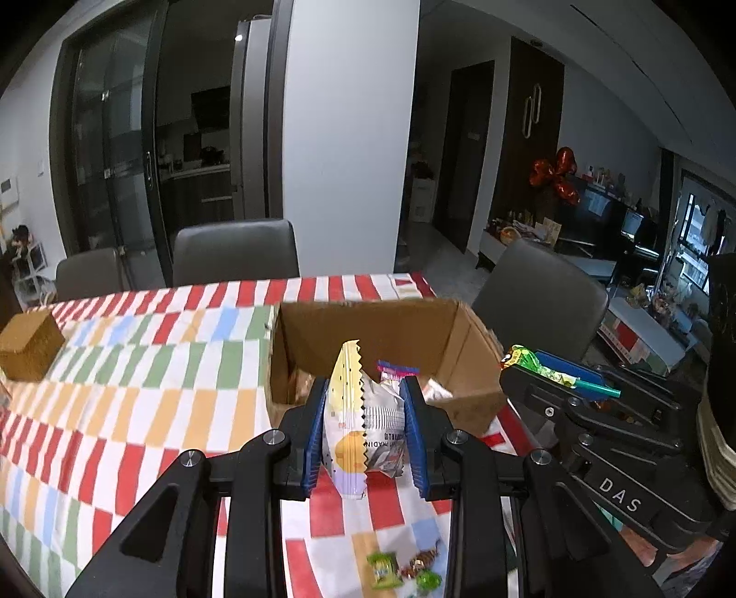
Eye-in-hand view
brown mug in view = false
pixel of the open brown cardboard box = (456, 331)
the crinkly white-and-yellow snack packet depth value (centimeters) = 9.1
